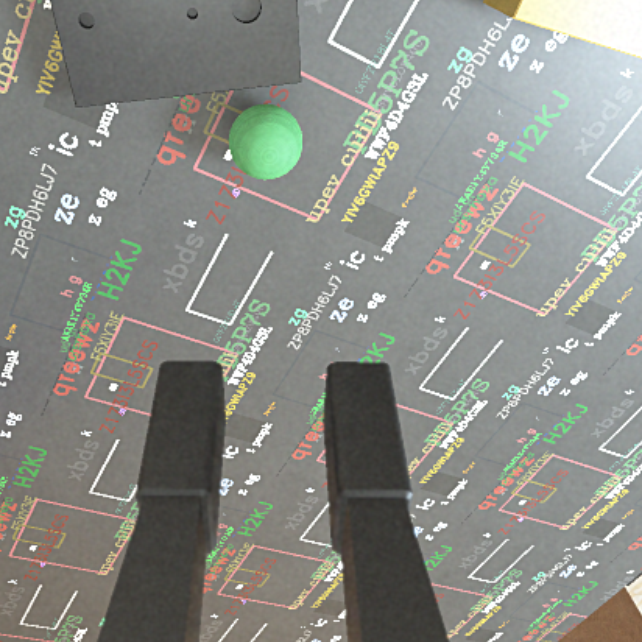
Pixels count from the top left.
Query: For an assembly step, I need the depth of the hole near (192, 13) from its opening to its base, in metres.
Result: 0.007
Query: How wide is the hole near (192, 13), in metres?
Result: 0.005
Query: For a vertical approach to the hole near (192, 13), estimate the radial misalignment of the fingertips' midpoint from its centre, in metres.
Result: 0.008
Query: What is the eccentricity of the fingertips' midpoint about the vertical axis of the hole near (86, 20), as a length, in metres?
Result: 0.057
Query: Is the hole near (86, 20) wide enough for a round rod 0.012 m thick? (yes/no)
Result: no
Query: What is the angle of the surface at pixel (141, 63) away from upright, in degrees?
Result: 90
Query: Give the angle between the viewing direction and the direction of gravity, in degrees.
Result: 38
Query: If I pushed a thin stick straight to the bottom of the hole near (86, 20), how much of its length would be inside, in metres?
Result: 0.006
